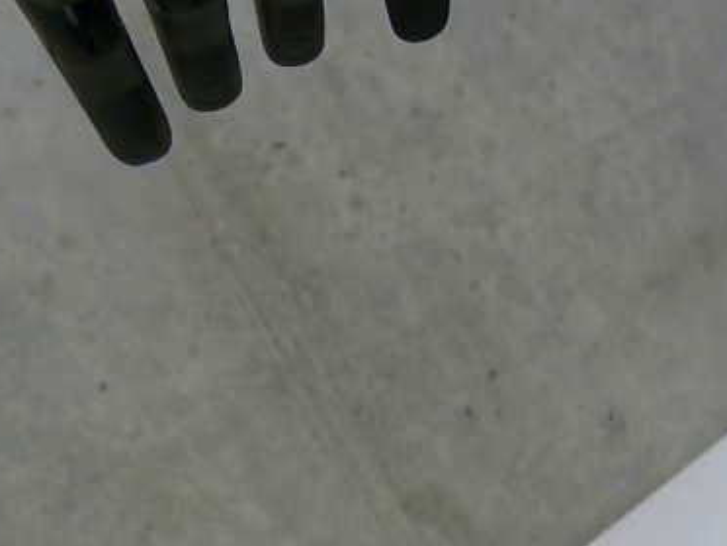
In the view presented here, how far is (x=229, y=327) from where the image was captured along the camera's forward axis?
2.017 feet

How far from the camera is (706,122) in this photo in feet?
2.495

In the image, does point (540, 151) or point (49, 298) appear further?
point (540, 151)

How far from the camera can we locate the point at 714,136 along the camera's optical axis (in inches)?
29.86

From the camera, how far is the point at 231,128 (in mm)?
655

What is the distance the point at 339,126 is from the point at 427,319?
183 mm

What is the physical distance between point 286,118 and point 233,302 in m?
0.164

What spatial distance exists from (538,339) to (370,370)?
0.508 feet

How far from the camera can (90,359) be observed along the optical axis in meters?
0.588

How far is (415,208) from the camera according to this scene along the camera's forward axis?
67.2 cm

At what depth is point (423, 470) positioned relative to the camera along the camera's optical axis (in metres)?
0.619

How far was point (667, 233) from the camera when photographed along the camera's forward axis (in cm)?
72.1

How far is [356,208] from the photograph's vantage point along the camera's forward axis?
26.02 inches

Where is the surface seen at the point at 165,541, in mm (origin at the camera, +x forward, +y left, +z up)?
(567, 145, -198)

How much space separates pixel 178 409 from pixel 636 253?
1.416 feet

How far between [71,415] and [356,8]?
16.49 inches

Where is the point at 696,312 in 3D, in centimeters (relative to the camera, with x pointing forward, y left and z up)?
(70.8, -32.0, -3.7)

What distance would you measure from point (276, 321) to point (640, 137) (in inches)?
15.64

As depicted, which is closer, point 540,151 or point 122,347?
point 122,347

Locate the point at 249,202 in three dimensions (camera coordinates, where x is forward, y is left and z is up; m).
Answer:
(0.642, 0.091, 0.056)
